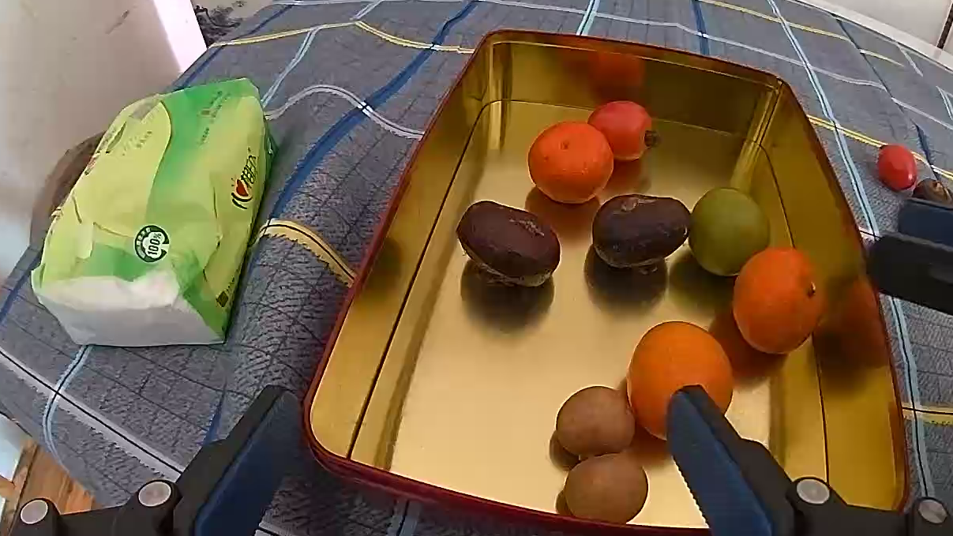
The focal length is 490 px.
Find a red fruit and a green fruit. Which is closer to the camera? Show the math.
Red fruit: at (624, 129), depth ~ 23.1 cm
Green fruit: at (730, 231), depth ~ 18.0 cm
Depths: 18.0 < 23.1
Closer: green fruit
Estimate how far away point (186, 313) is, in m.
0.167
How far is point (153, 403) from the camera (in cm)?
16.6
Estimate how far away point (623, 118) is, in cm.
23.1
